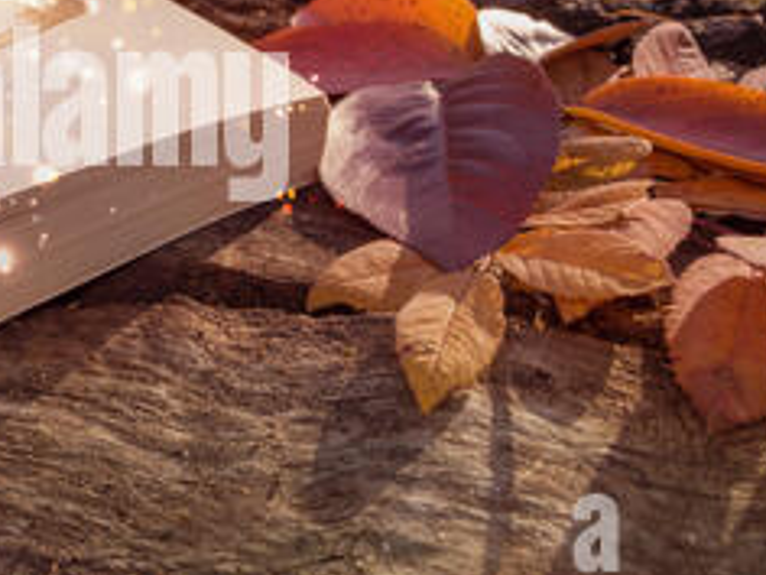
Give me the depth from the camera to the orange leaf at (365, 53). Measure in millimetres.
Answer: Estimated at 469 millimetres.
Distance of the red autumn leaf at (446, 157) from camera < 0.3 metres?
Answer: No
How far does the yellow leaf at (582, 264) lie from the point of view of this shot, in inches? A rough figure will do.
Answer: 16 inches.
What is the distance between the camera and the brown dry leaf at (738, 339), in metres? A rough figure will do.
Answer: I'd estimate 0.39 metres.
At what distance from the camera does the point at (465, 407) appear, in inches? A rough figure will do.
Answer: That's 15 inches.
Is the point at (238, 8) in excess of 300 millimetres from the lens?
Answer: Yes
